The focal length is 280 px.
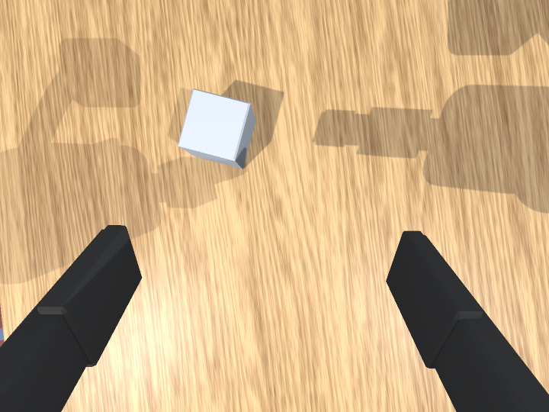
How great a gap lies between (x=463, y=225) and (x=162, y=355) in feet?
0.763

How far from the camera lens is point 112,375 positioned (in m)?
0.199

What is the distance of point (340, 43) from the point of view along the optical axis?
19.7cm

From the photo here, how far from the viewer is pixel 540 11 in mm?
194

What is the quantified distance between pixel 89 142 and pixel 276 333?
0.632 feet

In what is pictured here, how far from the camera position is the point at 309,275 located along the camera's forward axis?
7.71 inches

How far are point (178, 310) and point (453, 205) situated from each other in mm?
208

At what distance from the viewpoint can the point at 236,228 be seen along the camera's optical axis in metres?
0.198

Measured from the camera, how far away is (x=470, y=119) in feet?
0.637

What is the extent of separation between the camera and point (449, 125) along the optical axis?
195 mm

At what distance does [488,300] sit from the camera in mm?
192

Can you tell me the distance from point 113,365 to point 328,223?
0.185m

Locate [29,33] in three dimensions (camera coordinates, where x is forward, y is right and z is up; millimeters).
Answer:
(203, -180, 127)

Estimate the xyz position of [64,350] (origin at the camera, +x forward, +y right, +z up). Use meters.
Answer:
(0.052, -0.040, -0.027)

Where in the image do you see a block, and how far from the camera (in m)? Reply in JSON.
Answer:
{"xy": [217, 128], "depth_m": 0.163}
